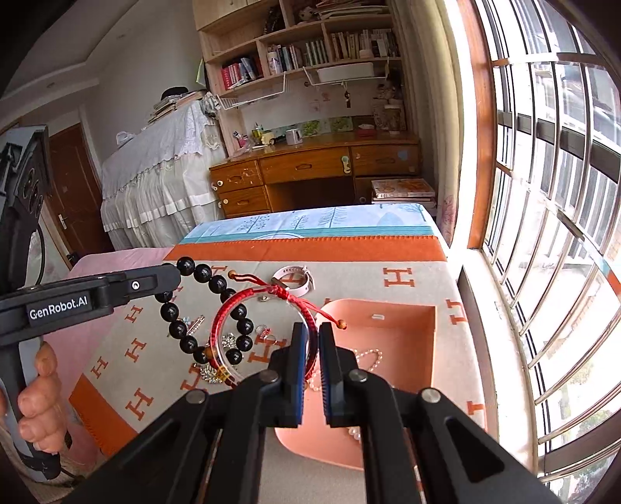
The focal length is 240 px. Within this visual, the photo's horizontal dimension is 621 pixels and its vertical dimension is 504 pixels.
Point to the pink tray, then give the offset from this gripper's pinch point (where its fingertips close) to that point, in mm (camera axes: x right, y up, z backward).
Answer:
[403, 349], offset (105, -58, -118)

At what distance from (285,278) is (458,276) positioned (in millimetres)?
792

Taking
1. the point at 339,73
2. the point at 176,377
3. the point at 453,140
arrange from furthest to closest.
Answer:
1. the point at 339,73
2. the point at 453,140
3. the point at 176,377

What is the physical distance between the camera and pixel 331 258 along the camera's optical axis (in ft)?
1.376

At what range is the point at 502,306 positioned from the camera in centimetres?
61.8

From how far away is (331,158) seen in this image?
3.555 ft

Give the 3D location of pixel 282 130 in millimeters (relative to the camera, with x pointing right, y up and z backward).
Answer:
(-209, 984, -1503)

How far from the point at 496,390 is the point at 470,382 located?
1.454 ft

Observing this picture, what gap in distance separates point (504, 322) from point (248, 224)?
2.790 ft

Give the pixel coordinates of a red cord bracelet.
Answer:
(268, 302)

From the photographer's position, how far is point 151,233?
1504 mm

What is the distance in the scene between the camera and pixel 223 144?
1423mm

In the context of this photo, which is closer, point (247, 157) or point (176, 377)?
point (176, 377)

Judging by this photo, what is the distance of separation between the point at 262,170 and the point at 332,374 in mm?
1294

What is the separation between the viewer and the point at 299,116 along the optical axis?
56.06 inches

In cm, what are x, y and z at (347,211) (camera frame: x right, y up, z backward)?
(8.8, 13.4, -56.0)

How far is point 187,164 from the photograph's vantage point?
1241mm

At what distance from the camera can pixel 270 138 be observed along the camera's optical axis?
1435mm

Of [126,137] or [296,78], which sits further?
[126,137]

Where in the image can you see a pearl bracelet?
(369, 355)
